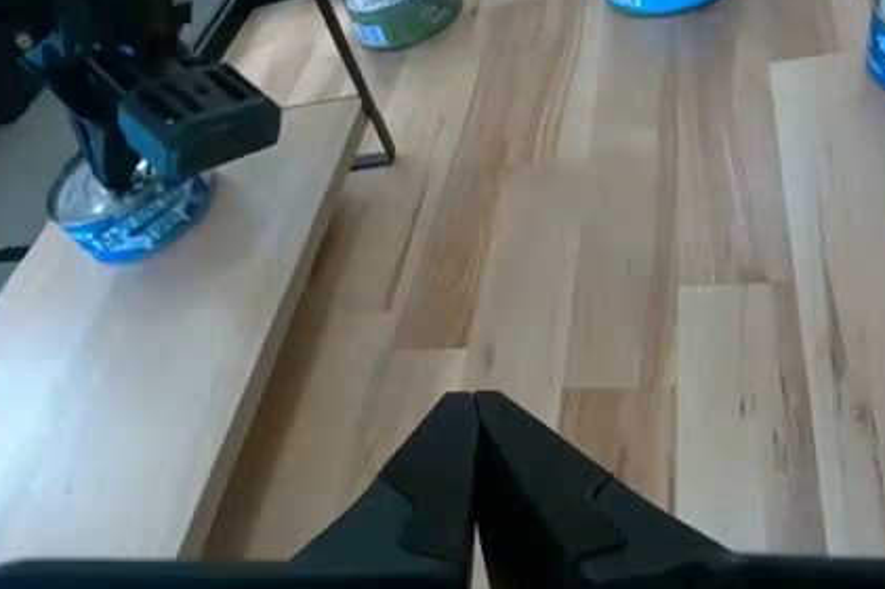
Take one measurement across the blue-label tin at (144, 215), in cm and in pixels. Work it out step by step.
True size ≈ 7.9 cm
Edge pixels: (50, 204), (196, 222)
Apparent size = sqrt((196 - 50)^2 + (222 - 204)^2) = 147 px
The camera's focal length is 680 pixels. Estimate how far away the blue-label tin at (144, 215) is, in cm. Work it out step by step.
Depth = focal length * true size / apparent size = 680 * 7.9 / 147 = 36.5 cm
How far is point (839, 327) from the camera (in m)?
0.25
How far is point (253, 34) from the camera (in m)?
0.58
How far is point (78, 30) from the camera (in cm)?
26.2
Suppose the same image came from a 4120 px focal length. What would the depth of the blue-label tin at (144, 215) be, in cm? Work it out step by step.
Depth = focal length * true size / apparent size = 4120 * 7.9 / 147 = 221.4 cm
